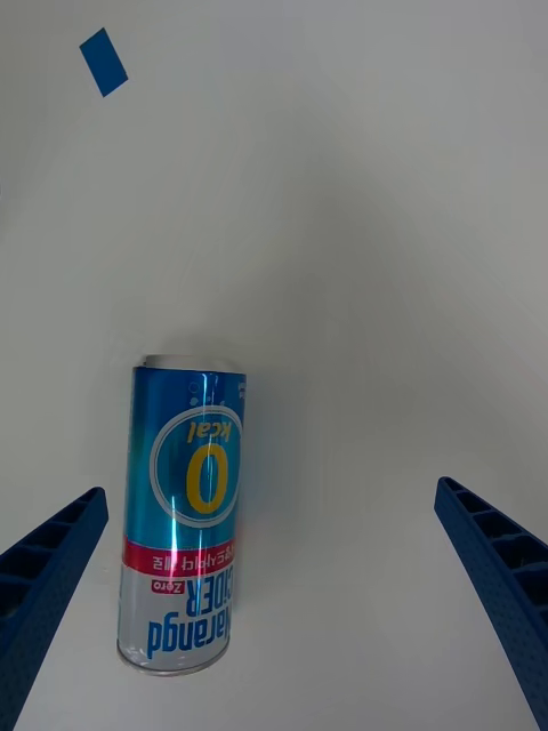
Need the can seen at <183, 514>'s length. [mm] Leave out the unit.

130

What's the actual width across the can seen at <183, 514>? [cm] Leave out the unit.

5.0

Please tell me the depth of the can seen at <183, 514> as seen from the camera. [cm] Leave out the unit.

18.7

